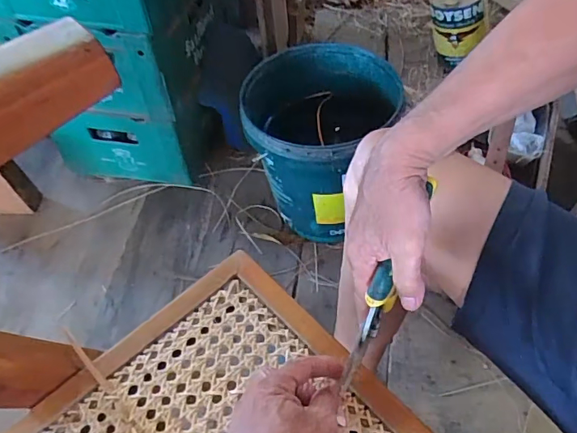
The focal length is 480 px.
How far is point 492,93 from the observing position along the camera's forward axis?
0.35 m

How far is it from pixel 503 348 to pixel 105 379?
0.38 m

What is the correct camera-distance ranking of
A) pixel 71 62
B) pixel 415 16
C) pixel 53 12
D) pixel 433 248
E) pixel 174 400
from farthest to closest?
1. pixel 415 16
2. pixel 53 12
3. pixel 433 248
4. pixel 174 400
5. pixel 71 62

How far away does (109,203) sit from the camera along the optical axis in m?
1.23

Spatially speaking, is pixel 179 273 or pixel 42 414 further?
pixel 179 273

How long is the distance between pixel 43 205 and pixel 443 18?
114.9 cm

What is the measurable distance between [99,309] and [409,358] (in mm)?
643

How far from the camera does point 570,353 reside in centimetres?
40.8

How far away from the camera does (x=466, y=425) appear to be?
788 mm

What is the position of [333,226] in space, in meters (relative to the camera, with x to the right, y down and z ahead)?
(0.100, 0.021, 1.020)

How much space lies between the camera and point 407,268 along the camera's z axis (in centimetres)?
36.2

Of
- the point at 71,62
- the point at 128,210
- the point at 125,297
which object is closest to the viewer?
the point at 71,62

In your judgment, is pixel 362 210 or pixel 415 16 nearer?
pixel 362 210

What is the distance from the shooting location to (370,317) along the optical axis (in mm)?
396

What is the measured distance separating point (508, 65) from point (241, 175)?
0.97 meters

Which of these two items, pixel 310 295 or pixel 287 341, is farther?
pixel 310 295

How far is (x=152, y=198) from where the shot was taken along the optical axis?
1.23 m

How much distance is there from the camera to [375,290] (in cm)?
38.4

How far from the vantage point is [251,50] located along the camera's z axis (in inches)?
52.84

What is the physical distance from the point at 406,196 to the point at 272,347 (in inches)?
7.72

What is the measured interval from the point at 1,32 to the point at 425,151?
0.93 meters

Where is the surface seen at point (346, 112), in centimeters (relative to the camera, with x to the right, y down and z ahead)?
(13.3, -23.1, 105.7)

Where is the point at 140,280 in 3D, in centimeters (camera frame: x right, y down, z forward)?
(-31.3, 13.9, 108.2)
